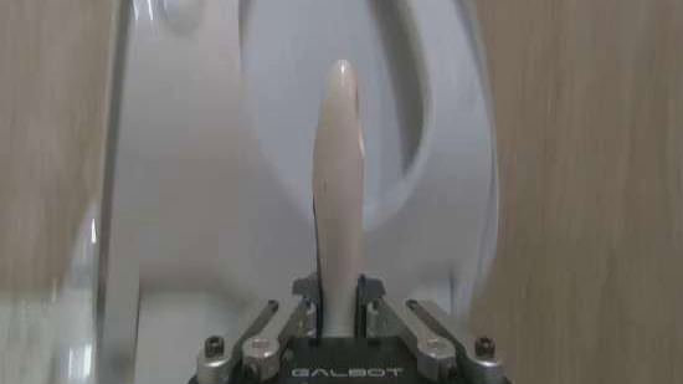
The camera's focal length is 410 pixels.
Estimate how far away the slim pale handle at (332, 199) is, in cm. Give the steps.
Actual size ≈ 2.0 cm
Opposite edges: (313, 199), (362, 199)
Size in pixels = 362 - 313 = 49 px
Depth = focal length * actual size / size in pixels = 410 * 2.0 / 49 = 16.7 cm
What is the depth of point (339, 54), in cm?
44.3
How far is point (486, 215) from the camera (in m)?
0.425
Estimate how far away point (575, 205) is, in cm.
66.5
